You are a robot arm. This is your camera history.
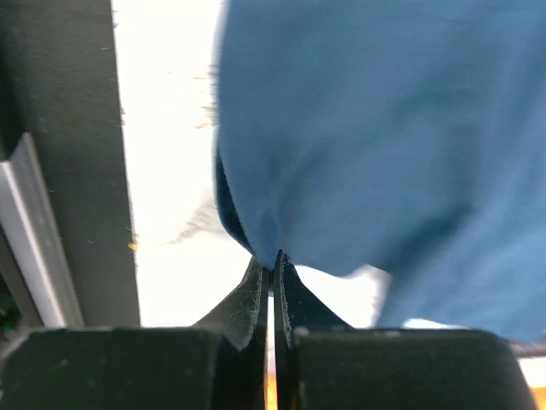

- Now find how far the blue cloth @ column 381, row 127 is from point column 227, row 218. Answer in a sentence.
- My estimate is 7.1 centimetres.
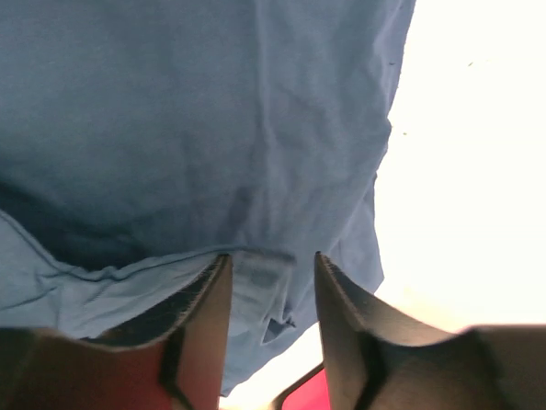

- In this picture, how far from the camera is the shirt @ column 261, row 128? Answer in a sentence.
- The camera is 18.8 centimetres from the shirt @ column 261, row 128.
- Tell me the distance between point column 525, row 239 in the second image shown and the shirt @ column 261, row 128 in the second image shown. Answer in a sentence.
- I get 32.0 centimetres.
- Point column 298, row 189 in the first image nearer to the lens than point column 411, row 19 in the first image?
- no
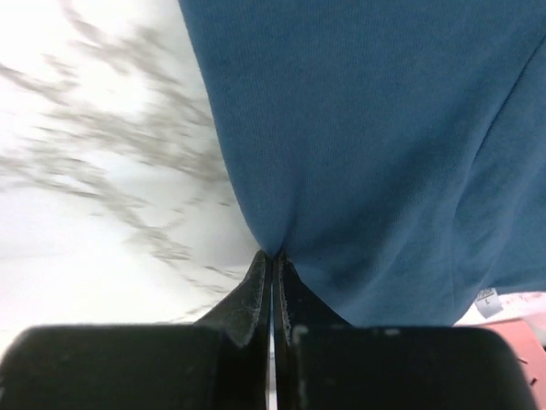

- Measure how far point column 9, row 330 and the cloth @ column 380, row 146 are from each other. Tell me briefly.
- Looks like 17.7 centimetres.
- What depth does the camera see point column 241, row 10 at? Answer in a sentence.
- That's 8.0 centimetres.
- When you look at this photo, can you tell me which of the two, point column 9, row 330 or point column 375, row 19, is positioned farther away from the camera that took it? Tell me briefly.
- Probably point column 9, row 330.
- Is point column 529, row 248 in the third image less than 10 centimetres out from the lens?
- no
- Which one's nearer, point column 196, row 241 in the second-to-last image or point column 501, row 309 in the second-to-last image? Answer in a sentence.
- It looks like point column 196, row 241 in the second-to-last image is nearer.
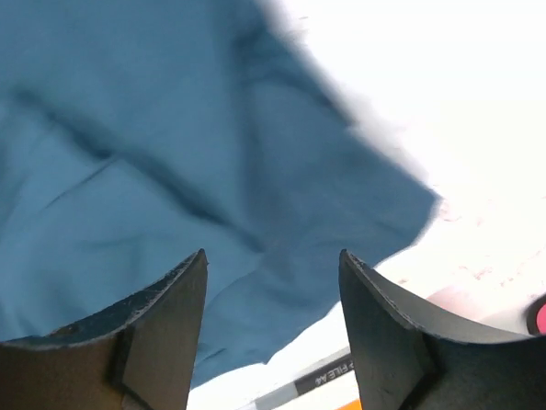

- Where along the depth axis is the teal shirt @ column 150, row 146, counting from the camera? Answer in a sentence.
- The depth is 21.4 centimetres.
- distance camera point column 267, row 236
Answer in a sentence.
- I'd estimate 24.8 centimetres.
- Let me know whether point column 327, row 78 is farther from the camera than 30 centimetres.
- no
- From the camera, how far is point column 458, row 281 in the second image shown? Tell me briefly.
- Estimated at 43.4 centimetres.
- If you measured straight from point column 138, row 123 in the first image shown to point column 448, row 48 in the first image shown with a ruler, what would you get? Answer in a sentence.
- My estimate is 10.6 centimetres.
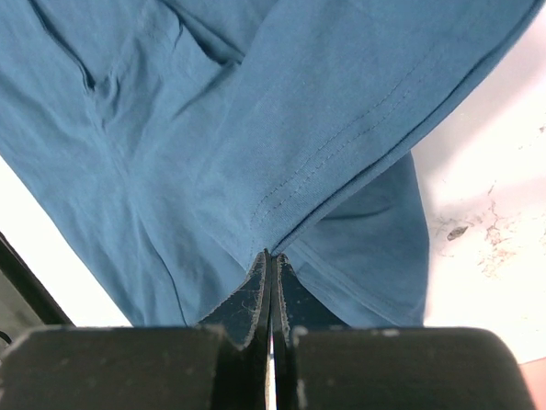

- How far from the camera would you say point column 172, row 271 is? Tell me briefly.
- Roughly 28.2 centimetres.
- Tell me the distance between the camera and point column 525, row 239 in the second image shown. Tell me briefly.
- Around 35.6 centimetres.
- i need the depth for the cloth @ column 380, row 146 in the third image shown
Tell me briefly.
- Depth: 11.5 centimetres.
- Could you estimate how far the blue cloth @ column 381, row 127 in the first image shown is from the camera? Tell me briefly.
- Roughly 13.5 centimetres from the viewpoint.
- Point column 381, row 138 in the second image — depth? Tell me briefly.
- 23.9 centimetres from the camera.
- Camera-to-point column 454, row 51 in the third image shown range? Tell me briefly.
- 9.6 centimetres or so.
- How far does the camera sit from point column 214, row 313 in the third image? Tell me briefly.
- Maybe 8.6 centimetres.
